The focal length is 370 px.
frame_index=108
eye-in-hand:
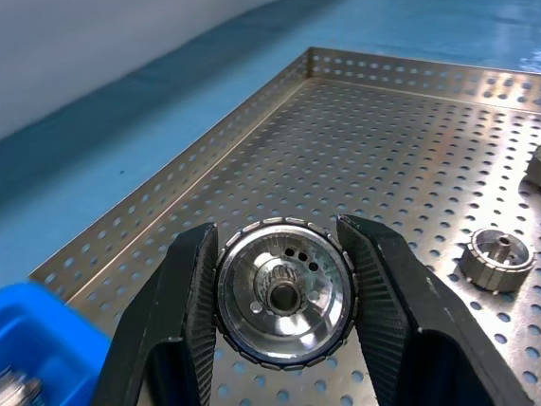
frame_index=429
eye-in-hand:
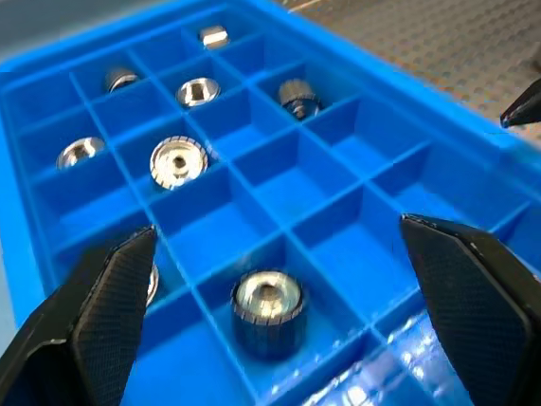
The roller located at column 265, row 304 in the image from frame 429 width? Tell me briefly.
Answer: I'd say 3.3 centimeters.
